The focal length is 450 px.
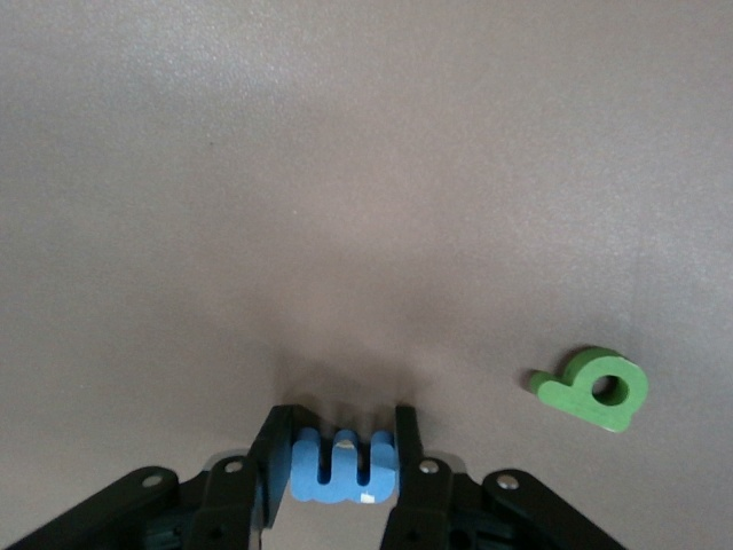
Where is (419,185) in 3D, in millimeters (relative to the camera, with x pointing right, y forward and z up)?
(15, 137, 29)

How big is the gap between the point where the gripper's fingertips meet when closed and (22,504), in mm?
126

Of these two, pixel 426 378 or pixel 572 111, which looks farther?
pixel 426 378

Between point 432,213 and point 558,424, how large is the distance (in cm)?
8.4

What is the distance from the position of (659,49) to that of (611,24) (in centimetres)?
1.6

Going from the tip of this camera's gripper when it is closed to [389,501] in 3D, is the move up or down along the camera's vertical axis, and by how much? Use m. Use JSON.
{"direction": "down", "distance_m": 0.019}

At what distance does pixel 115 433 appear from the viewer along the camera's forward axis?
16.1cm

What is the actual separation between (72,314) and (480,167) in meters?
0.14

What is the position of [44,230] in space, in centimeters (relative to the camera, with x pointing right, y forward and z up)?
(-10.9, 14.6, 1.6)

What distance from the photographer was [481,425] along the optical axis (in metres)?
0.15

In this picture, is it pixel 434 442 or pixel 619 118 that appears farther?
pixel 434 442

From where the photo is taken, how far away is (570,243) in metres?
0.14

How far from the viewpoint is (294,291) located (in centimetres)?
14.6

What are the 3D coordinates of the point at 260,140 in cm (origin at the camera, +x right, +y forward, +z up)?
(-3.4, 13.6, 4.3)

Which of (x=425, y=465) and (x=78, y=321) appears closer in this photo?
(x=425, y=465)

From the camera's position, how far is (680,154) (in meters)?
0.13

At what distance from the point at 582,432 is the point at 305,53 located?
15.2 cm

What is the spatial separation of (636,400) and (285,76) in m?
0.15

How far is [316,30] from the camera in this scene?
129 mm

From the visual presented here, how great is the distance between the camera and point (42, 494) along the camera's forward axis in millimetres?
168

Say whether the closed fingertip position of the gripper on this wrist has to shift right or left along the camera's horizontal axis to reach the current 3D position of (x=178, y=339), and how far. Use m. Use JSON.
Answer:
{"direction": "left", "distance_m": 0.056}

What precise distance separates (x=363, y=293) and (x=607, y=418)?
3.48 inches

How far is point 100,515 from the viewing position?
3.77 inches

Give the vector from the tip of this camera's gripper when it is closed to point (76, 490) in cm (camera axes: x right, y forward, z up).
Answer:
(-10.1, 0.3, -1.8)

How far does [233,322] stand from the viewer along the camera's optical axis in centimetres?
15.0
